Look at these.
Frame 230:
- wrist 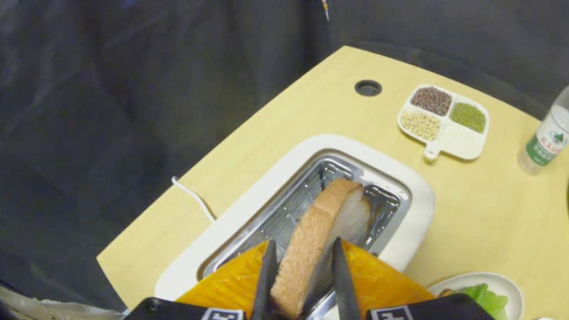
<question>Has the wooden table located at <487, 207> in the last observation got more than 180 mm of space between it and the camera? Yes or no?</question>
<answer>Yes.</answer>
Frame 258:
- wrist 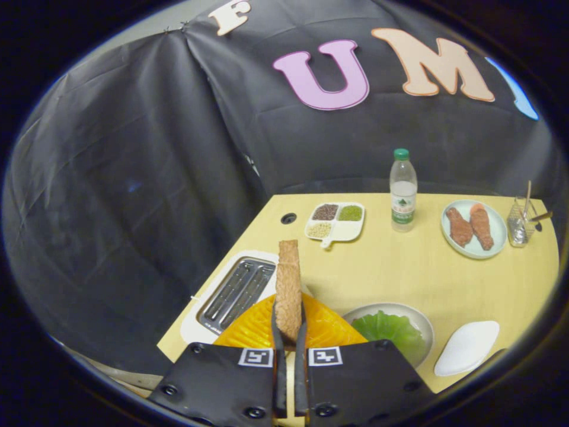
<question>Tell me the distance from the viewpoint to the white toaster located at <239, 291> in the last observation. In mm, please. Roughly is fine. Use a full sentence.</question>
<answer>The white toaster located at <239, 291> in the last observation is at a depth of 258 mm.</answer>
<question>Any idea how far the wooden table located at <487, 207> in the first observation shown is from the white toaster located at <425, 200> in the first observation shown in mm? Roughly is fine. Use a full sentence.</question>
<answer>A straight line from the wooden table located at <487, 207> in the first observation shown to the white toaster located at <425, 200> in the first observation shown would be 232 mm long.</answer>
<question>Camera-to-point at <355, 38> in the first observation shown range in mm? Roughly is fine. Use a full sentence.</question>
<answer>The distance from the camera to the point at <355, 38> in the first observation shown comes out to 581 mm.</answer>
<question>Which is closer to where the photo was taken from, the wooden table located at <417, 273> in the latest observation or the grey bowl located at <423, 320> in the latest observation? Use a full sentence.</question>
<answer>Measured from the camera, the closer of the wooden table located at <417, 273> in the latest observation and the grey bowl located at <423, 320> in the latest observation is the grey bowl.</answer>
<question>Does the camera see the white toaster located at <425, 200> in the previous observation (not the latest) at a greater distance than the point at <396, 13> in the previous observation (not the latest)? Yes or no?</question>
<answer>No.</answer>
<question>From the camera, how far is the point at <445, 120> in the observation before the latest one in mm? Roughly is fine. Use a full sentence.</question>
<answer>The picture puts the point at <445, 120> in the observation before the latest one at a depth of 349 mm.</answer>
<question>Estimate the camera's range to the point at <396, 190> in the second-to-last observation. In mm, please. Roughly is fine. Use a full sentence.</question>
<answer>The distance from the camera to the point at <396, 190> in the second-to-last observation is 152 mm.</answer>
